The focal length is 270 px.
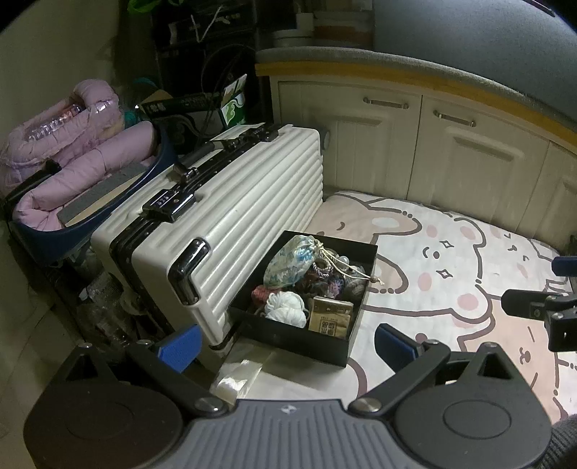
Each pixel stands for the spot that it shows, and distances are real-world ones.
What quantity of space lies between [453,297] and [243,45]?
783 millimetres

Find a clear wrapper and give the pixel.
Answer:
[238, 372]

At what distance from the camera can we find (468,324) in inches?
14.85

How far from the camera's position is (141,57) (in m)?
0.638

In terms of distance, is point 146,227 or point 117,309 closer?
point 146,227

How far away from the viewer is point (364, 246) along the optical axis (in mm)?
446

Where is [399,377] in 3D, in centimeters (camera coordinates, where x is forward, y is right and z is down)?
(7.1, 3.3, 3.6)

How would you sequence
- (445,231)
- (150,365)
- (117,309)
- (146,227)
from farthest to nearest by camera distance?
(445,231), (117,309), (146,227), (150,365)

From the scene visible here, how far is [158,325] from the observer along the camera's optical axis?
0.414 meters

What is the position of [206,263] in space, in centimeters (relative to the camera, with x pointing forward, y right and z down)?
(30.6, -9.7, 0.4)

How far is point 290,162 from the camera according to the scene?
0.457 m

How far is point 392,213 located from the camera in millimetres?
621

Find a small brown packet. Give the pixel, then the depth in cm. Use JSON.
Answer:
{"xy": [330, 319], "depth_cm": 34.8}

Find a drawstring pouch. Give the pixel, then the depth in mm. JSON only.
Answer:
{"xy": [289, 265], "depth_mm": 371}

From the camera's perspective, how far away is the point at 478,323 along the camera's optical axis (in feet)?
1.233

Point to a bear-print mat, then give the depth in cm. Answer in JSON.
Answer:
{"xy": [469, 274], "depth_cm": 46.2}

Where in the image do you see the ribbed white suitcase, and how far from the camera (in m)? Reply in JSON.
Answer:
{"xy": [224, 213], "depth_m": 0.335}

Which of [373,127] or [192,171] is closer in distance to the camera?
[192,171]

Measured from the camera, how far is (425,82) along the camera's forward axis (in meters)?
0.420

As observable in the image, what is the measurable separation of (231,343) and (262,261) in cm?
14.4

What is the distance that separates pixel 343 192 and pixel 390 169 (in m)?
0.144

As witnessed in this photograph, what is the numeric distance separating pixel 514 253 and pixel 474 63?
0.455 m
